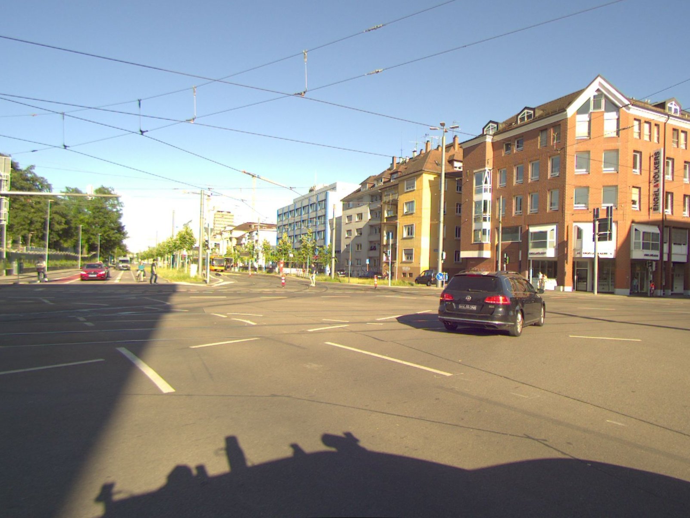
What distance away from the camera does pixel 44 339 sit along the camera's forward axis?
7.39m

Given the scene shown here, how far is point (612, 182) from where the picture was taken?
3940 cm

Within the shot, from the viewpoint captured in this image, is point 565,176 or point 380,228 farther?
point 380,228

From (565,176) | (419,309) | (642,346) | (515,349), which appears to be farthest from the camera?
(565,176)

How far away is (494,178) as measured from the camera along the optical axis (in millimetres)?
48722

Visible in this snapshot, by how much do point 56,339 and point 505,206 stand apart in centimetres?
4630

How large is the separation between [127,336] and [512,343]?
737 cm

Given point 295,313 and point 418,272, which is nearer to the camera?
point 295,313

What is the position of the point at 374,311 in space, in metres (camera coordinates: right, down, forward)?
(1.00, 1.67, 13.94)

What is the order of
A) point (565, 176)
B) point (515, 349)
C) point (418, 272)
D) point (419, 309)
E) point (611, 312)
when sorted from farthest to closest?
point (418, 272)
point (565, 176)
point (611, 312)
point (419, 309)
point (515, 349)

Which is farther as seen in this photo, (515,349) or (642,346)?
(642,346)

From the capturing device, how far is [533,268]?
50022mm

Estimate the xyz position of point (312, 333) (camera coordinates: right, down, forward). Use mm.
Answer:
(-677, 1514, 9003)

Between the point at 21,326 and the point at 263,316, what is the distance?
5.15m

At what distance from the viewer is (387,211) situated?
71818mm

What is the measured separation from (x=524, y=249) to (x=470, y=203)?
9095 mm

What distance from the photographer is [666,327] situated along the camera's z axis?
11.7m

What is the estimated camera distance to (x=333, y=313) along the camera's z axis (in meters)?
12.9

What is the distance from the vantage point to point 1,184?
24851 mm

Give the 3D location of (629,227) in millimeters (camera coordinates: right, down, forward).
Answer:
(26809, -2873, 39401)

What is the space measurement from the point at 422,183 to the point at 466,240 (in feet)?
39.2

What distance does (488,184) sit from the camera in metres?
49.4

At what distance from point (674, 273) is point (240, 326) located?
5450 cm
